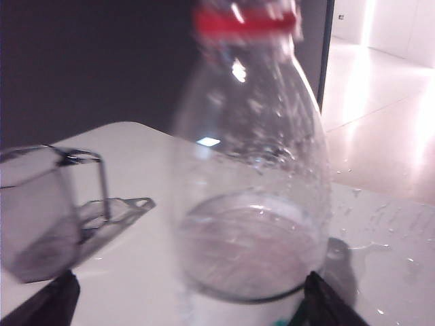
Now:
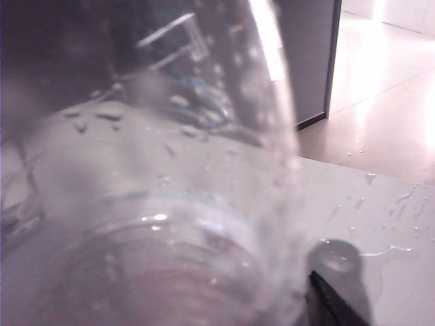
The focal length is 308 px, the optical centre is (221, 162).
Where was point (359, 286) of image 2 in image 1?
[349, 269]
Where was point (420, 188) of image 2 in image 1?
[394, 200]
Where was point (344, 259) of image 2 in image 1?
[338, 251]
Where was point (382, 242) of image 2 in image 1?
[365, 239]
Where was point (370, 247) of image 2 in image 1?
[356, 243]
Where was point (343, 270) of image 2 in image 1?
[337, 258]
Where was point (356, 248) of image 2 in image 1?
[346, 244]
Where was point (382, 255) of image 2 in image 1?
[365, 248]
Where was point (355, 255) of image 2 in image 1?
[345, 248]
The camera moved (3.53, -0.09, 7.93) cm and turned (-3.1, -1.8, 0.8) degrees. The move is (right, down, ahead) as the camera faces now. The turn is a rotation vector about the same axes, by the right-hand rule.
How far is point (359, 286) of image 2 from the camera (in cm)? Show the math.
Match in image 1: (349, 269)
Lens distortion: small
Without the rotation = (349, 269) rotated by (3.1, 1.8, -0.8) degrees = (360, 250)
Disparity in y = 250 - 286 = -36 px
Pixels from centre = 250 - 162 = 88 px
Depth = (focal length × move down - pixels from centre × move ahead) / disparity = (308 × (-0.09) - 88 × 7.93) / (-36) = (-27.72 - 697.84) / (-36) = -725.56 / (-36) = 20.2 cm
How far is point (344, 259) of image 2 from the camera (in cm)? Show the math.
Match in image 1: (338, 251)
Lens distortion: small
Without the rotation = (338, 251) rotated by (3.1, 1.8, -0.8) degrees = (349, 232)
Disparity in y = 232 - 259 = -27 px
Pixels from centre = 232 - 162 = 70 px
Depth = (focal length × move down - pixels from centre × move ahead) / disparity = (308 × (-0.09) - 70 × 7.93) / (-27) = (-27.72 - 555.1) / (-27) = -582.82 / (-27) = 21.6 cm
